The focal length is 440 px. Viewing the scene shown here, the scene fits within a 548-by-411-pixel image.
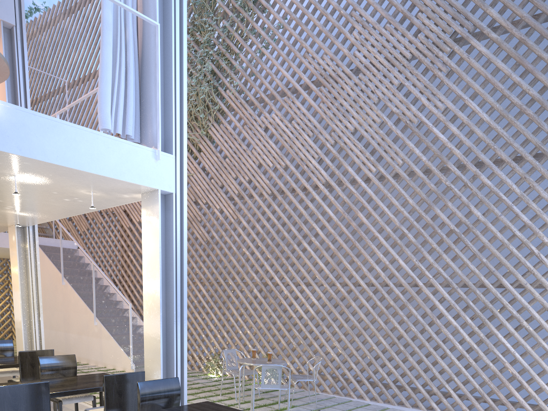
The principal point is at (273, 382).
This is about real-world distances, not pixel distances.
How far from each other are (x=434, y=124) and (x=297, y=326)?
8.99 feet

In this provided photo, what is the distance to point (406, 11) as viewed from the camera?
2956 mm

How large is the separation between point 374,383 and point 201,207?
8.01ft

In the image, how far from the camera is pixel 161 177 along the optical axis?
2012mm

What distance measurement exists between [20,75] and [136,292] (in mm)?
2209

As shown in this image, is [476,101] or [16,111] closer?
[16,111]

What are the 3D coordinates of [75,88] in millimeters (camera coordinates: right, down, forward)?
(-2384, -3525, 5280)

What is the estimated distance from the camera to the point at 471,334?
9.94 feet

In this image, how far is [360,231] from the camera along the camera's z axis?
3.34 m

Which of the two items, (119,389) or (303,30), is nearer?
(119,389)

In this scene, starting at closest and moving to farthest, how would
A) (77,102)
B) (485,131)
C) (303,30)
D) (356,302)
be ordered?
(77,102) → (485,131) → (303,30) → (356,302)

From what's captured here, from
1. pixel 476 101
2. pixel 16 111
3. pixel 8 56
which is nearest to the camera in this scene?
pixel 16 111

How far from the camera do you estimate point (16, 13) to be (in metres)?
3.05

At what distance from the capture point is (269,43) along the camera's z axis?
359 centimetres

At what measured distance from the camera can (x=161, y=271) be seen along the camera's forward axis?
7.11ft

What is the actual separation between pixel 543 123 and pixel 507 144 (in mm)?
216

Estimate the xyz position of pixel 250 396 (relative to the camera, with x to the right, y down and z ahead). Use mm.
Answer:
(-186, 112, 3448)

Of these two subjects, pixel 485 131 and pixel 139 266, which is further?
pixel 139 266

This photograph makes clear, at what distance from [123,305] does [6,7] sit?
269 centimetres

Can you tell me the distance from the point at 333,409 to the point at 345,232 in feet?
4.55

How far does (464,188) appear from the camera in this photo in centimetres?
294

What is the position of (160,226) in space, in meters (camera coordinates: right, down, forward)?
(-0.53, -0.72, 2.05)

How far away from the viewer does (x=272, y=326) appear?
394cm
